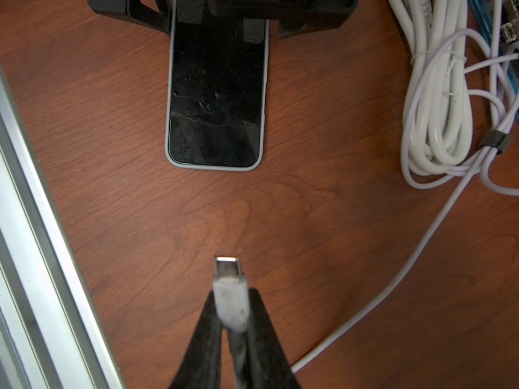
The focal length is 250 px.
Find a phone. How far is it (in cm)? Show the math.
Position in the image: (219, 47)
Opposite edges: (169, 73), (266, 78)
Size in pixels = √((266 − 169)² + (78 − 73)²) = 97 px
Physical size ≈ 7.6 cm
Depth = focal length × physical size ÷ size in pixels = 250 × 7.6 ÷ 97 = 19.6 cm
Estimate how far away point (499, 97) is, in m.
0.211
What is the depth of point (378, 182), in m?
0.206
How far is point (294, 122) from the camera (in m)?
0.202
